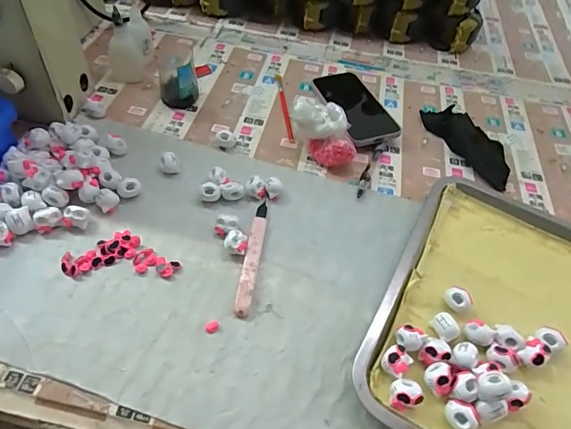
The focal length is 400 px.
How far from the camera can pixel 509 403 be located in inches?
13.19

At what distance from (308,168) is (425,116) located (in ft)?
0.699

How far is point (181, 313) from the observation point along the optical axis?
14.85 inches

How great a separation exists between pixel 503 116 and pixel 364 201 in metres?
0.311

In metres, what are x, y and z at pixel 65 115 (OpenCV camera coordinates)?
(-0.279, -0.125, 0.508)

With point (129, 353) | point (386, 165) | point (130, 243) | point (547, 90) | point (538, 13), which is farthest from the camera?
point (538, 13)

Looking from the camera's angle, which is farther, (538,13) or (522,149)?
(538,13)

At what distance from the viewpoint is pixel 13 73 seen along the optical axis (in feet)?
1.481

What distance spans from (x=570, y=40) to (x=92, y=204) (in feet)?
3.033

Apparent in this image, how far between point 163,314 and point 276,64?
460 mm

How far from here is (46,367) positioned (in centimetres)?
33.3

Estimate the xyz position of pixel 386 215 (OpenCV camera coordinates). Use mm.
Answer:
(120, 1, 479)

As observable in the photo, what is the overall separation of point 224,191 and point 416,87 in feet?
1.297

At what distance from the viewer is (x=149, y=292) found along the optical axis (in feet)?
1.269

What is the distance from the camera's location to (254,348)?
363 mm

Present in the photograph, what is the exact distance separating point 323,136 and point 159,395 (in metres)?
0.338

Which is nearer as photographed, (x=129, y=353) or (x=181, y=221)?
(x=129, y=353)

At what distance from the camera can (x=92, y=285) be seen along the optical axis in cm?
38.7

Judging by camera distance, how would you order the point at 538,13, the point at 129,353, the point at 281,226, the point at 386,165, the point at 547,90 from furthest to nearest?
the point at 538,13, the point at 547,90, the point at 386,165, the point at 281,226, the point at 129,353

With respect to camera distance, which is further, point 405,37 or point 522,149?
point 405,37

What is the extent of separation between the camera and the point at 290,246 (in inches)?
17.26

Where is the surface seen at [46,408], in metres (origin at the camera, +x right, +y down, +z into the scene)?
(-0.191, 0.154, 0.319)

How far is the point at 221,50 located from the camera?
679 millimetres
